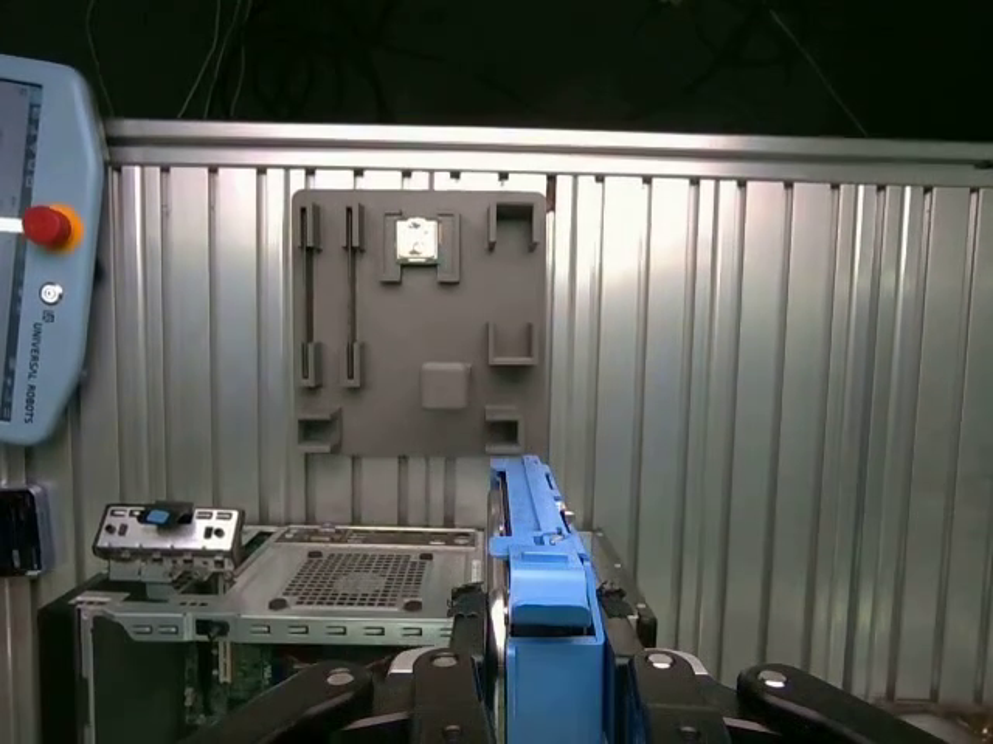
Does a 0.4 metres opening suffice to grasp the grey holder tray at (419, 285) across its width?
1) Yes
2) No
1
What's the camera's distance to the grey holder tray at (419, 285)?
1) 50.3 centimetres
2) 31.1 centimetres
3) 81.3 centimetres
1
